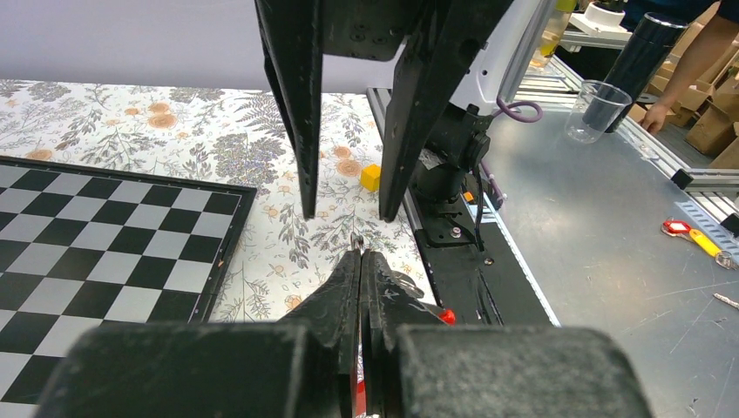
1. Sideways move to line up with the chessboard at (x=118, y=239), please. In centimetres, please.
26.1 left
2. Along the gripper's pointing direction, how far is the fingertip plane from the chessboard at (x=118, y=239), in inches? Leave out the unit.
5.7
